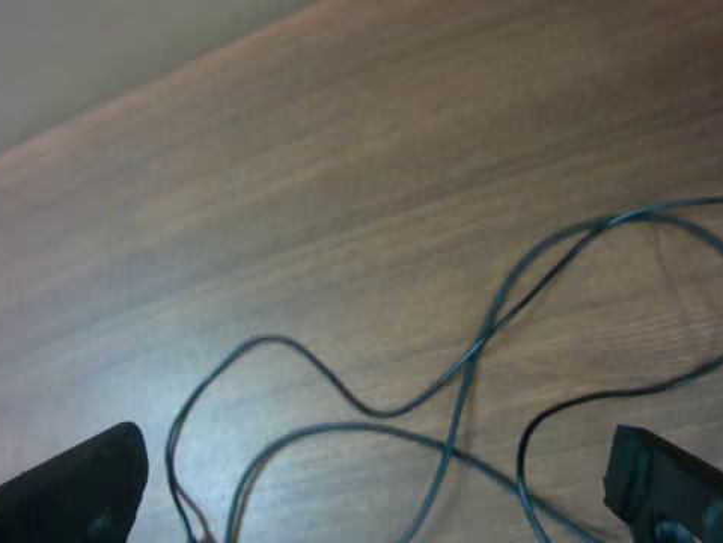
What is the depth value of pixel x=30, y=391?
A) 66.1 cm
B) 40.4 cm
B)
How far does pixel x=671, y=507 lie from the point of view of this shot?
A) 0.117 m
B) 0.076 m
B)
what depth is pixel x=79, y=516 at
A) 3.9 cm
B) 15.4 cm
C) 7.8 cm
C)
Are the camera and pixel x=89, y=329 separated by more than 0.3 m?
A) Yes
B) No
A)
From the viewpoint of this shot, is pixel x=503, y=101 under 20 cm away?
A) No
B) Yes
A)
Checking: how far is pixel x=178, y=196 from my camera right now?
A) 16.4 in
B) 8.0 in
A)
